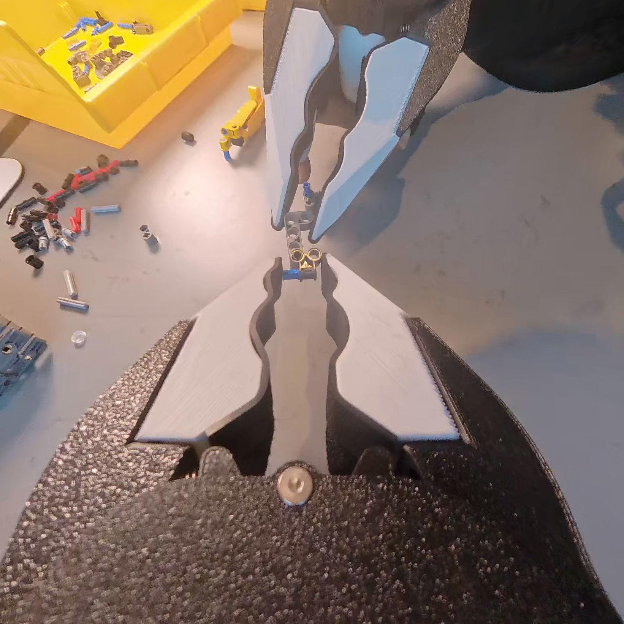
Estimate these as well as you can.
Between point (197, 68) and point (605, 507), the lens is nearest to point (605, 507).
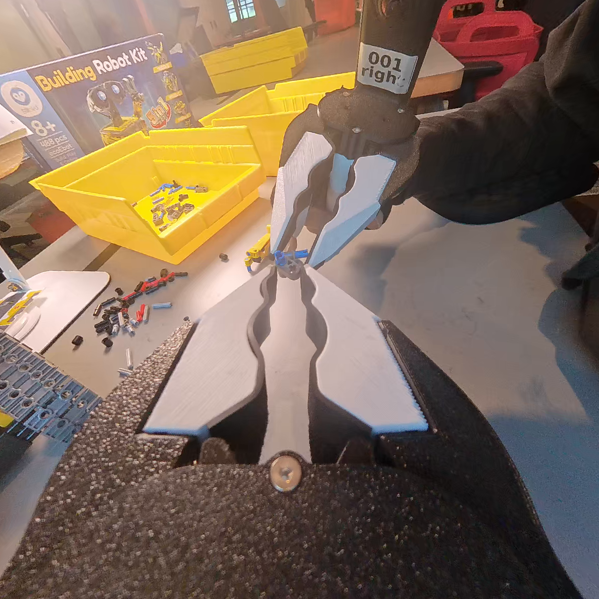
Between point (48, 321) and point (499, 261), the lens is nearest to point (499, 261).
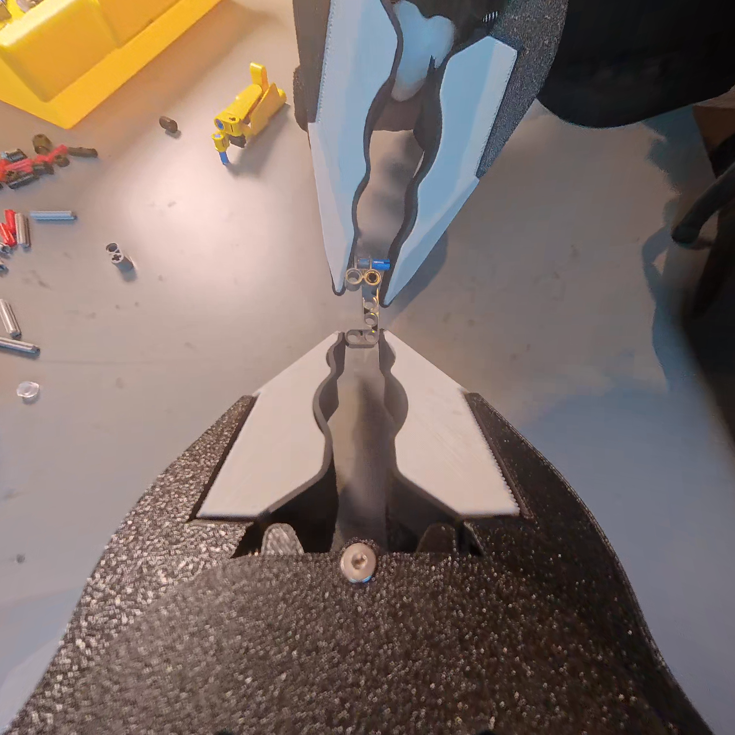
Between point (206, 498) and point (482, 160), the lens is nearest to point (206, 498).
